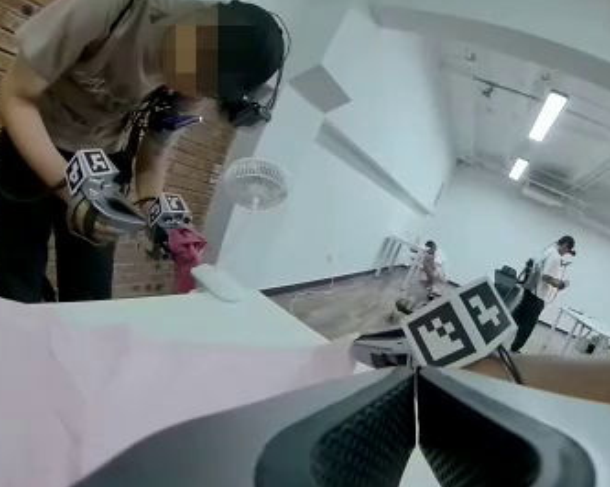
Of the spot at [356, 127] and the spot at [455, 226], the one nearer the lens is the spot at [356, 127].
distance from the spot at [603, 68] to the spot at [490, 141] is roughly 383 cm
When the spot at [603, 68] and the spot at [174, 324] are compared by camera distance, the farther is the spot at [603, 68].
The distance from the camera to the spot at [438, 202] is 475 cm.
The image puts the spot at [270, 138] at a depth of 152 cm.
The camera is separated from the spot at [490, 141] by 385 cm.
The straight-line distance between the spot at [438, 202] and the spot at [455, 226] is 57 cm.
